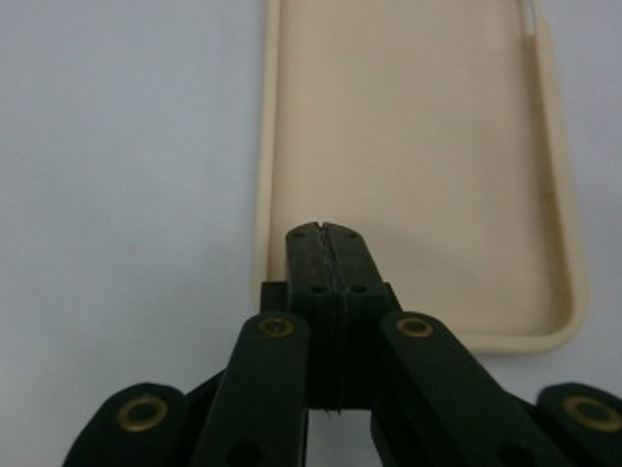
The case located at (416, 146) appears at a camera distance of 13 centimeters.
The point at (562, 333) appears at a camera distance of 11 centimeters.
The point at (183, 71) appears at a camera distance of 13 centimeters.
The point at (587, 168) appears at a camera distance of 12 centimeters.
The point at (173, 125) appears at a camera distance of 13 centimeters.
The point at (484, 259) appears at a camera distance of 12 centimeters.
